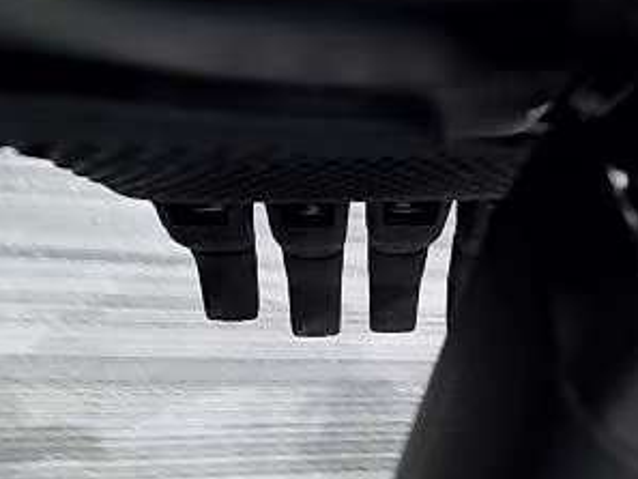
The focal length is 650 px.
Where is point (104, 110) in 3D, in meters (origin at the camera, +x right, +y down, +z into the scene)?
(-0.021, -0.013, 0.068)

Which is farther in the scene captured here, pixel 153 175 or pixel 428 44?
pixel 153 175

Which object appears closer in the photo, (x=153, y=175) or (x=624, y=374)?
(x=624, y=374)

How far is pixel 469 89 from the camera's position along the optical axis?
0.199 ft

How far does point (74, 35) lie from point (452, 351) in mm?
48

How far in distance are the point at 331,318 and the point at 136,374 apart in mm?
447

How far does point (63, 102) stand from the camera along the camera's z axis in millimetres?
67

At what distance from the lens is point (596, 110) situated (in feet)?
0.19

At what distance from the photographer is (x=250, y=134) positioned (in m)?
0.07

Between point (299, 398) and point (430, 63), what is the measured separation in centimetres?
56.8

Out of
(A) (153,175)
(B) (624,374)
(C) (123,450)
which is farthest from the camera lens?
(C) (123,450)

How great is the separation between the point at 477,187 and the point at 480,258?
0.068 feet

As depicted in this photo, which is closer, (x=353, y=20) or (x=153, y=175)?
(x=353, y=20)

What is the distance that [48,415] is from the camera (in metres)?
0.57

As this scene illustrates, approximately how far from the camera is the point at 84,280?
1.907 feet

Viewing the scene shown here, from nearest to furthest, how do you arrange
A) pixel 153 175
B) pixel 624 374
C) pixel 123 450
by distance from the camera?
1. pixel 624 374
2. pixel 153 175
3. pixel 123 450

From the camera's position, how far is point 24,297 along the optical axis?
1.889ft

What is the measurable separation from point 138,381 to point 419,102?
0.56 metres

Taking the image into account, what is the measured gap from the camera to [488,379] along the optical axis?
6.0 cm

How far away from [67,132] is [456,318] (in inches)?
1.78

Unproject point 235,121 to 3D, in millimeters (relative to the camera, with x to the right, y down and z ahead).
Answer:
(-8, -12, 69)

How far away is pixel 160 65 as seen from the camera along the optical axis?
6.3 cm

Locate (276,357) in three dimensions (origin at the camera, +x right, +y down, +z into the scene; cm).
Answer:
(-3.9, 10.9, 59.8)
